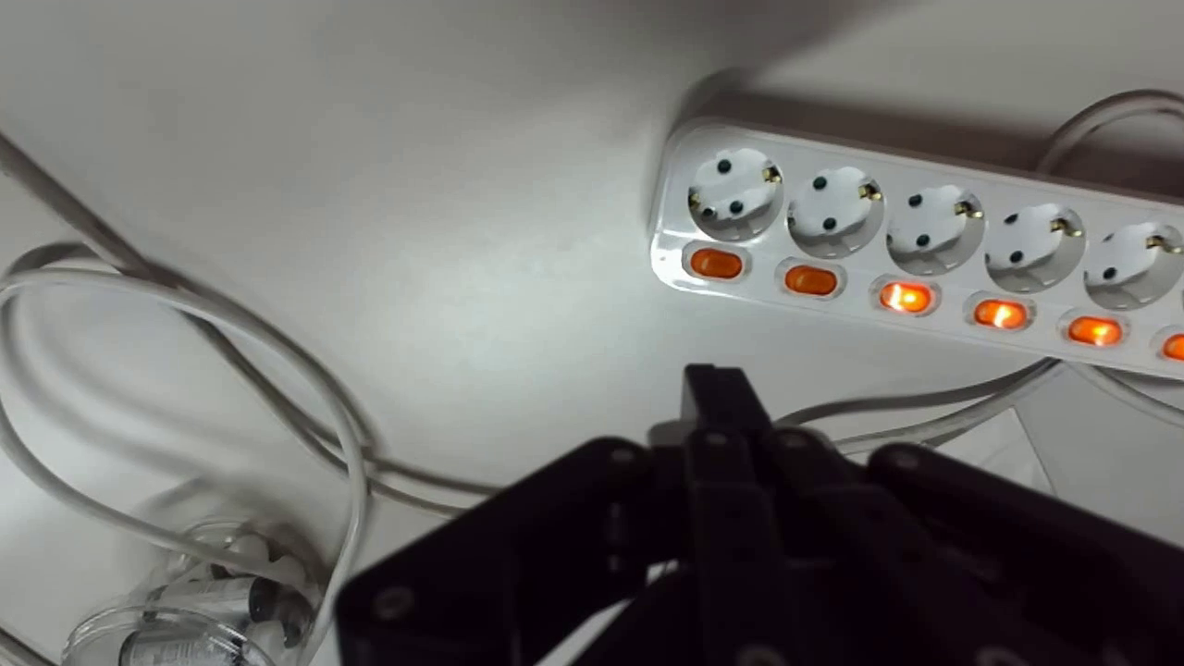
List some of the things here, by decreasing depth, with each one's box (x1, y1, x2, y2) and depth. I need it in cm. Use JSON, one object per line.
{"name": "clear plastic jar", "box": [62, 516, 324, 666], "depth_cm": 37.2}
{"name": "white cable", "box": [834, 359, 1062, 455], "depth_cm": 36.6}
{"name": "white cable", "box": [1034, 90, 1184, 427], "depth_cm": 29.8}
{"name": "white power strip", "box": [650, 120, 1184, 378], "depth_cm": 28.5}

